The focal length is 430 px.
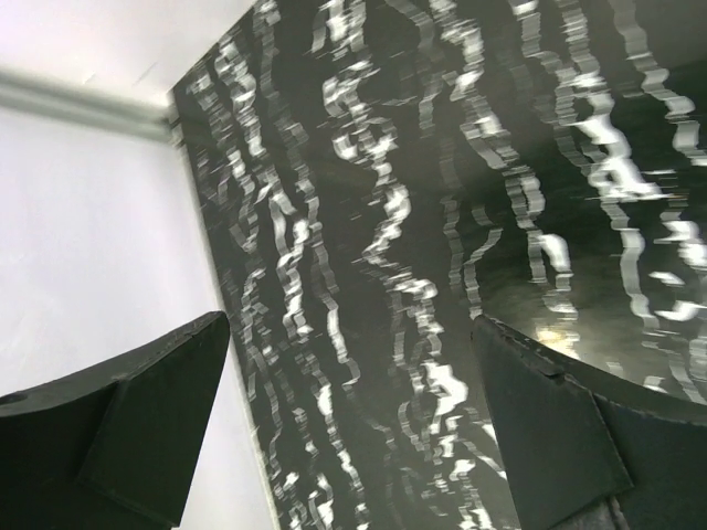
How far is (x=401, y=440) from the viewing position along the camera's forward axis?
1.183ft

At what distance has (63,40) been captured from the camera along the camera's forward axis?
0.418 metres

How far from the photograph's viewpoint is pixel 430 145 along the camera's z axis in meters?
0.337

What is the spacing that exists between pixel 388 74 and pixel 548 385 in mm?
322

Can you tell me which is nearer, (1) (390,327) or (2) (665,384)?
(2) (665,384)

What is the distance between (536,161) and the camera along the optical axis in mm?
293

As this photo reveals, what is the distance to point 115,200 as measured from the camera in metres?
0.493

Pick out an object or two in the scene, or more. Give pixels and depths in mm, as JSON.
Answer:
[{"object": "dinner table", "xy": [443, 222], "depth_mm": 333}]

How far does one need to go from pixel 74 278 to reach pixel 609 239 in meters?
0.474

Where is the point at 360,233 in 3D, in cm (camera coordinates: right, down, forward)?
(0.5, -3.1, 37.7)

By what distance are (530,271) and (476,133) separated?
108 mm

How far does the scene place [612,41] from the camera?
26.5cm

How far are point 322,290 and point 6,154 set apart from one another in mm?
339

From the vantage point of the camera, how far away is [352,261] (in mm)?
382

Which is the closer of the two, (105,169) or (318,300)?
(318,300)

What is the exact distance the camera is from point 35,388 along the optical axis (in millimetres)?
83

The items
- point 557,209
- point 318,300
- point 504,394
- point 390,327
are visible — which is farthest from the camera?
point 318,300

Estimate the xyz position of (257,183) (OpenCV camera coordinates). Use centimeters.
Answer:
(-10.1, -8.9, 44.7)
